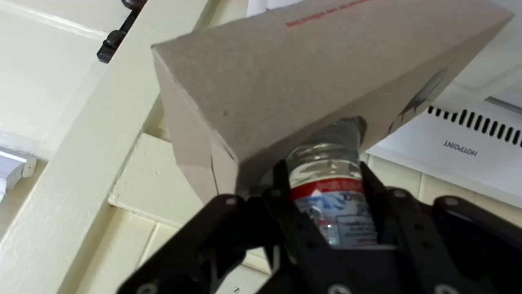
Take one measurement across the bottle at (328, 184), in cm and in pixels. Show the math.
Actual size ≈ 3.3 cm
Opposite edges: (291, 189), (362, 181)
Apparent size = sqrt((362 - 291)^2 + (189 - 181)^2) = 71 px
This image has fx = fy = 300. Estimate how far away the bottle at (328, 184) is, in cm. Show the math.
Depth = focal length * actual size / apparent size = 300 * 3.3 / 71 = 13.9 cm
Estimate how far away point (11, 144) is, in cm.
51.0
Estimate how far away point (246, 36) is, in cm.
15.6
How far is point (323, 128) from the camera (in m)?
0.15
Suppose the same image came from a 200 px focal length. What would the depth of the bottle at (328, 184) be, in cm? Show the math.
Depth = focal length * actual size / apparent size = 200 * 3.3 / 71 = 9.3 cm
